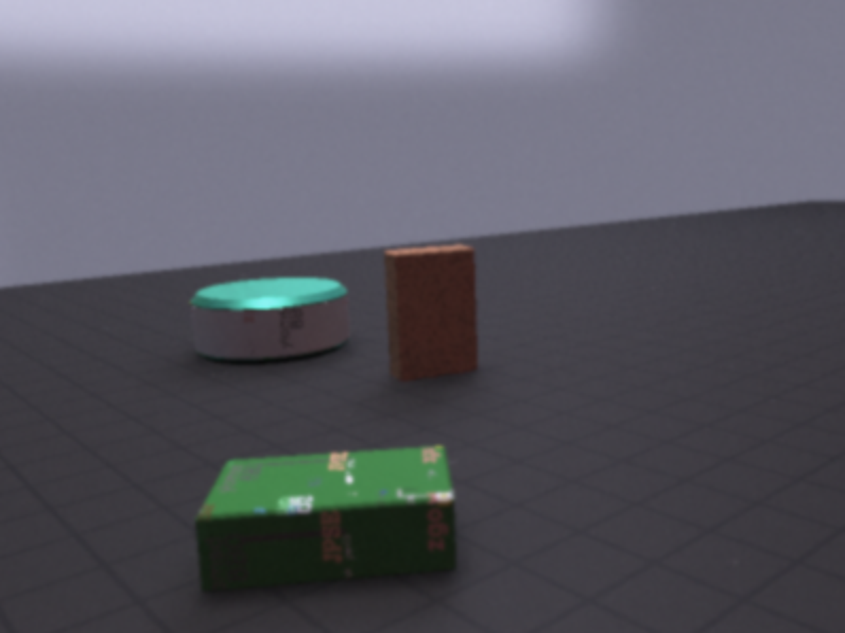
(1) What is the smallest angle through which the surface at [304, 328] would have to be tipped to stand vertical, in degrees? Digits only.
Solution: 0
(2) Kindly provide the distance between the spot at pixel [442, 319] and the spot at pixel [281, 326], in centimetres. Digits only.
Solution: 9.1
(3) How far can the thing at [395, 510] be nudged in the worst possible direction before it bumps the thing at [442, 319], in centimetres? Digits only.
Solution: 14.6
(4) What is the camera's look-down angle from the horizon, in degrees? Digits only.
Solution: 11
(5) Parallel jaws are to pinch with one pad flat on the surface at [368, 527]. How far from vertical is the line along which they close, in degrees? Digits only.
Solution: 90
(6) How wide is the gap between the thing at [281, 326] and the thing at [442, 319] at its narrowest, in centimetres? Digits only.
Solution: 5.7
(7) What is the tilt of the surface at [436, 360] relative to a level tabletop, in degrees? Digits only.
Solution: 90
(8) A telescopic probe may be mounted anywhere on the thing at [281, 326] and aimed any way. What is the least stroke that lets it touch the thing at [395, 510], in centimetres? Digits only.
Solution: 19.4
